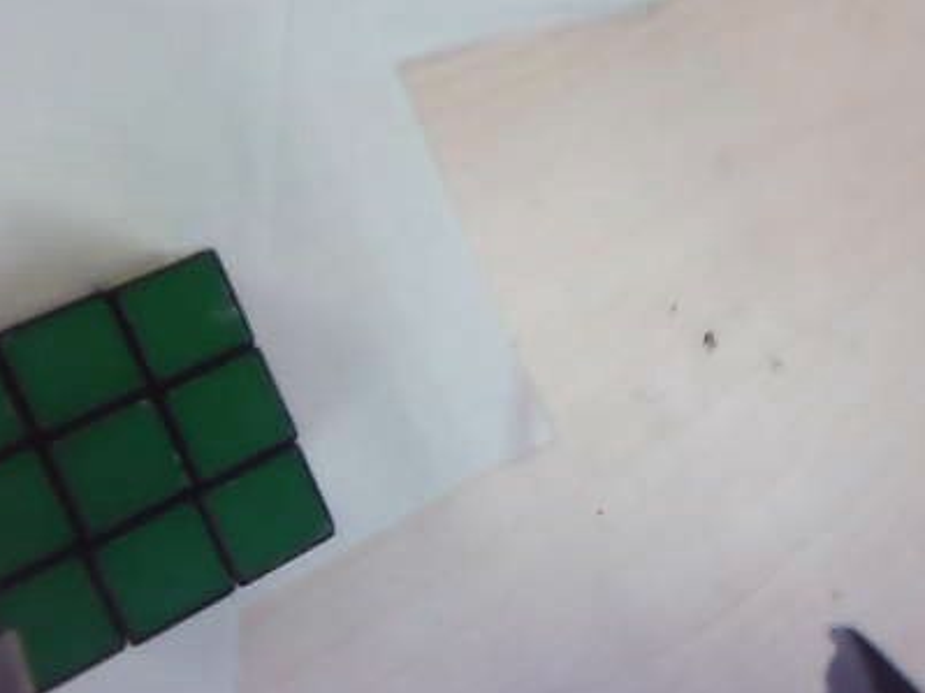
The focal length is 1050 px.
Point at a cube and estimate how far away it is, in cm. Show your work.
Position in the image: (98, 455)
Endpoints: (38, 319), (177, 622)
Apparent span = √((177 - 38)² + (622 - 319)²) = 333 px
Actual span ≈ 5.5 cm
Depth = focal length × actual span / apparent span = 1050 × 5.5 / 333 = 17.3 cm
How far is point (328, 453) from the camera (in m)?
0.24
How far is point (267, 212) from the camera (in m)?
0.24
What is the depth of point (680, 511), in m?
0.28
